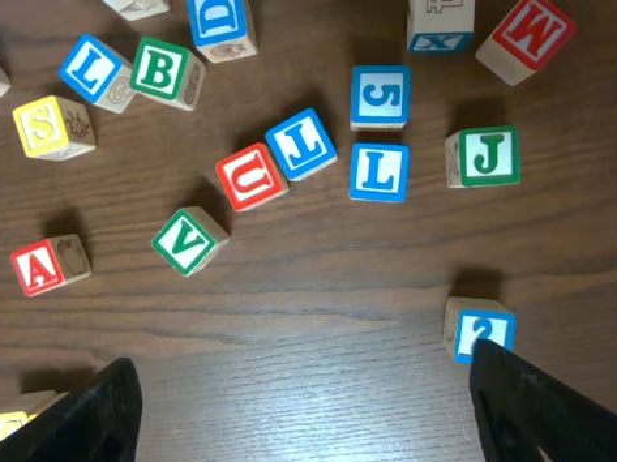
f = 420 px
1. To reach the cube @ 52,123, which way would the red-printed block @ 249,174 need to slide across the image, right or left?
Left
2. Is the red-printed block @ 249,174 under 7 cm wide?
Yes
